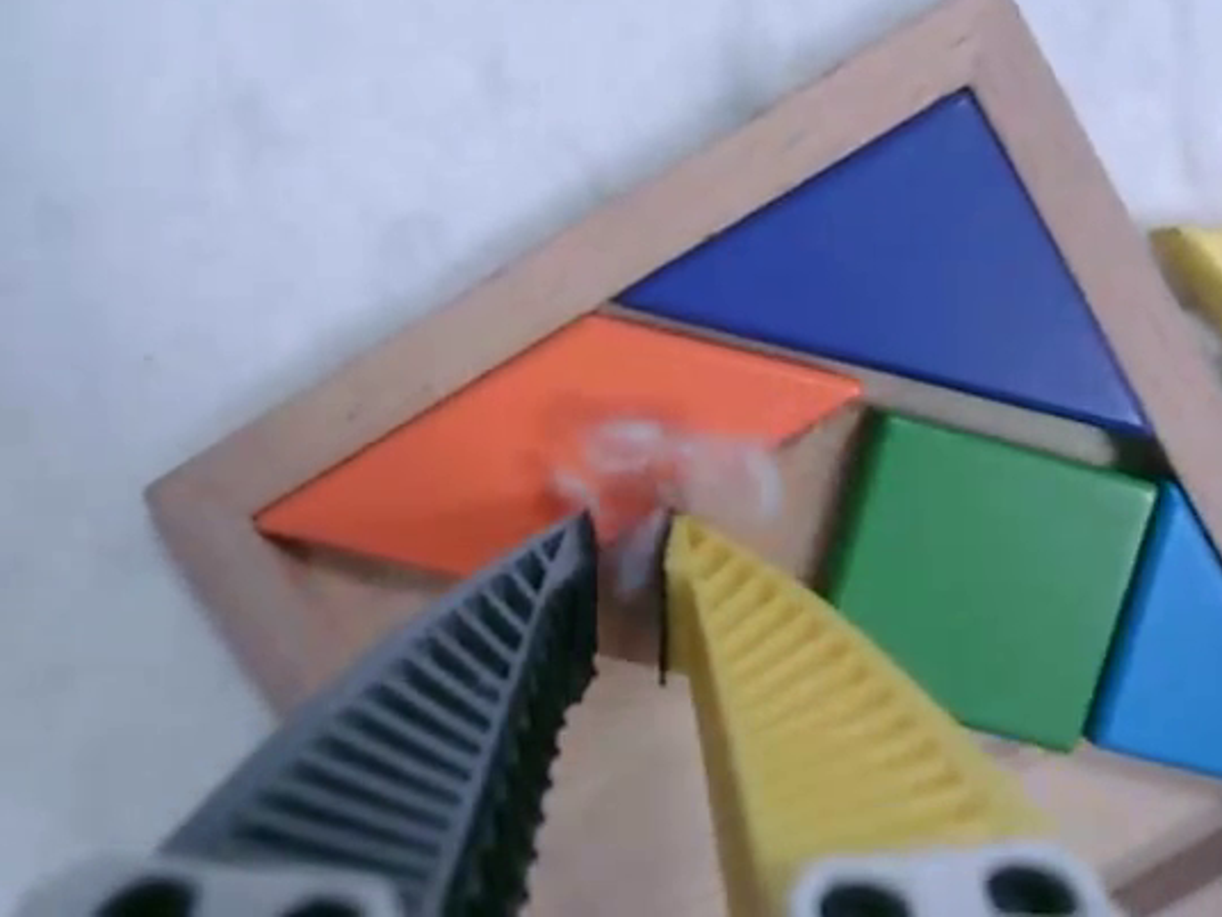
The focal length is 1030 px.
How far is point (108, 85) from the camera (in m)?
0.128
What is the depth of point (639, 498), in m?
0.124
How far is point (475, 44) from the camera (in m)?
0.128
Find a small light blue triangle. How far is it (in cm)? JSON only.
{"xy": [1202, 655], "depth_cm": 12.6}
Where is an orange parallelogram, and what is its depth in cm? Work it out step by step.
Position in the image: (498, 450)
Endpoints: (300, 541), (750, 351)
Span in the image = √((750 − 300)² + (541 − 351)²) = 488 px
Actual span ≈ 5.9 cm
Depth = focal length × actual span / span in the image = 1030 × 5.9 / 488 = 12.5 cm
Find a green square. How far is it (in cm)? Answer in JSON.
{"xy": [986, 578], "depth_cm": 12.4}
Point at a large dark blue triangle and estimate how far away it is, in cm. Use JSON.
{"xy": [906, 268], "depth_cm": 12.0}
